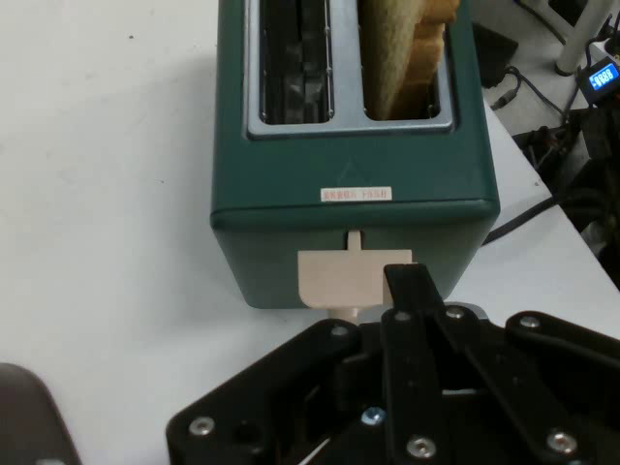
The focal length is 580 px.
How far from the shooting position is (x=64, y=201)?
0.43 m

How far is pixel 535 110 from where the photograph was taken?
3.523ft

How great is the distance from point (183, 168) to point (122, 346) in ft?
0.45

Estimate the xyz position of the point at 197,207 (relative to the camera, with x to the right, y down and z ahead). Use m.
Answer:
(-0.083, -0.018, 0.429)

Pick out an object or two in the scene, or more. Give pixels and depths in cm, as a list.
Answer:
- lever [354,275]: 25.3 cm

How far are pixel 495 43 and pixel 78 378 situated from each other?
3.217 feet

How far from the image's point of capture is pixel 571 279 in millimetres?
398

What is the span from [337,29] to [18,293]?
0.28 meters

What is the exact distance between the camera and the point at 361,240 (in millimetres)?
266

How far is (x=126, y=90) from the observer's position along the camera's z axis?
1.550 feet

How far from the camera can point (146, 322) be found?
1.299 feet

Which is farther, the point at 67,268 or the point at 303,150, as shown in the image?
the point at 67,268

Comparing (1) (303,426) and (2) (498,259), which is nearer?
(1) (303,426)

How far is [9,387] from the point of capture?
13.17 inches

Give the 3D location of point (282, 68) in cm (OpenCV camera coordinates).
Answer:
(-1.9, -10.9, 39.3)

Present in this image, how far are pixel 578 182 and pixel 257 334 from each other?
20.89 inches

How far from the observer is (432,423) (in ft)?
0.32

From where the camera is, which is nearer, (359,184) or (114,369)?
(359,184)
